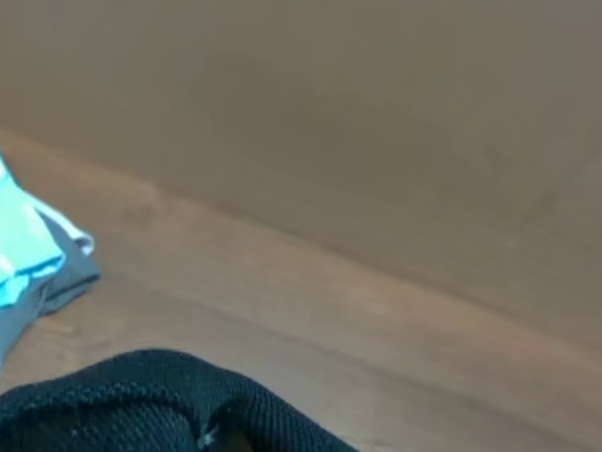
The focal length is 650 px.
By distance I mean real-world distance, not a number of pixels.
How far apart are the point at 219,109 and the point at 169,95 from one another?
6.1 cm

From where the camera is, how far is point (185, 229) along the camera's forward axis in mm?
832

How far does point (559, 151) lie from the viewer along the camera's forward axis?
2.446ft

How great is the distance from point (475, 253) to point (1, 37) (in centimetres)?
64.4

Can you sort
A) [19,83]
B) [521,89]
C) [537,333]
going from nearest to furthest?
[521,89]
[19,83]
[537,333]

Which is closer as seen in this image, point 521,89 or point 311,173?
point 521,89

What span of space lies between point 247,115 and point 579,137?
35.0cm

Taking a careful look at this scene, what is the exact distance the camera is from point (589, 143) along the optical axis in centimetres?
73.3

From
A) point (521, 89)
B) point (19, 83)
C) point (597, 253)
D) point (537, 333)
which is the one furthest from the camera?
point (537, 333)

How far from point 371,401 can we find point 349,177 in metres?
0.26

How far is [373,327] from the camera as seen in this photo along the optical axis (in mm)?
854

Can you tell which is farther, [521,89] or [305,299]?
[305,299]

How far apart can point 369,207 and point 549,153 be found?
0.21m

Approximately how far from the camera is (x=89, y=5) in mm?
665

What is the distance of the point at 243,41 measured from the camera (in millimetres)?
681

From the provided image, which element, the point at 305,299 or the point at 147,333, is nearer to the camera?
the point at 147,333

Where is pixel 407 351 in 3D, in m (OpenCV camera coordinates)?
(0.127, 0.155, 0.853)

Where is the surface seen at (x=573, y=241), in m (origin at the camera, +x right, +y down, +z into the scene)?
(0.317, 0.016, 0.842)

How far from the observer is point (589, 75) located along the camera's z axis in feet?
2.21

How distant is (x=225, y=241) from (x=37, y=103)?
29.9 cm

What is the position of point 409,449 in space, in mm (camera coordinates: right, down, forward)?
(115, 247, 762)

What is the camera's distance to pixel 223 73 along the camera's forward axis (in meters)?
0.71

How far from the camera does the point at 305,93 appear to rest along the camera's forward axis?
0.72m
